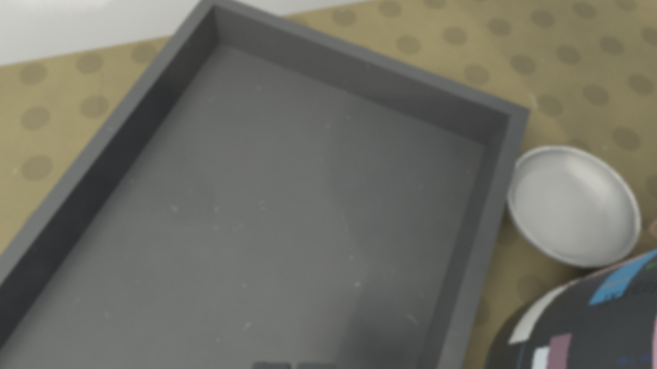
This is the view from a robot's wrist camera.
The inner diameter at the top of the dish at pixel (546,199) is 51 mm.
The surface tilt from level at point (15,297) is 90 deg.
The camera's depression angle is 63 deg.
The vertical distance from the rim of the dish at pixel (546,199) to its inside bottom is 8 mm.
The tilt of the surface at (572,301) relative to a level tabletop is 89 deg.
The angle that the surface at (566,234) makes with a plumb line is 90 deg.
